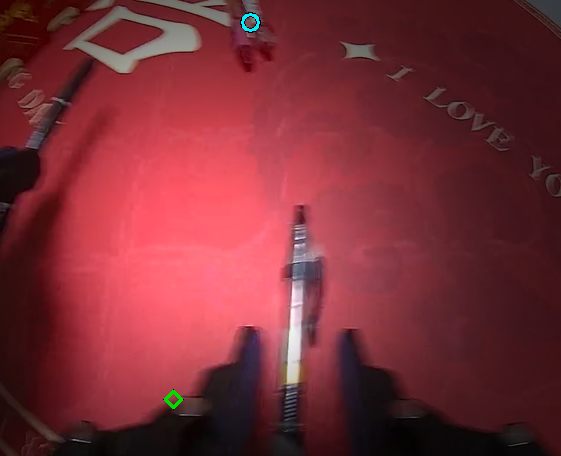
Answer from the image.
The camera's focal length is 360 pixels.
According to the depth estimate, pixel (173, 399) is 0.118 m from the camera.
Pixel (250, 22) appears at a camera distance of 0.218 m.
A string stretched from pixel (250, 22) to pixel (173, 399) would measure 0.227 m.
